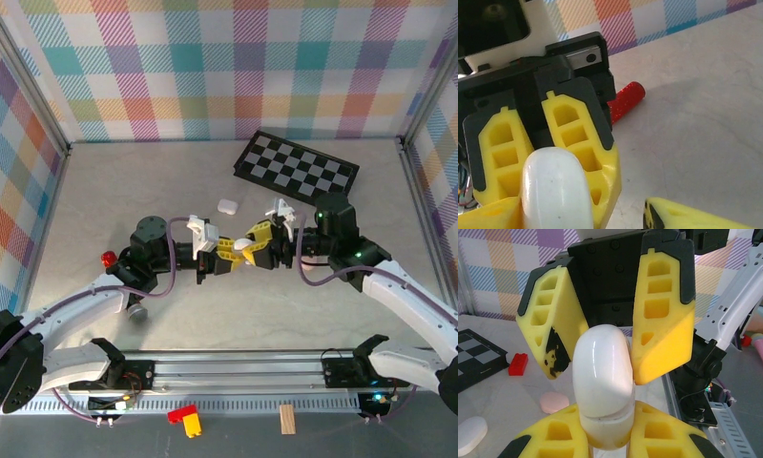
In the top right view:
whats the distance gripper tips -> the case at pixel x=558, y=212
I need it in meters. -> 0.021
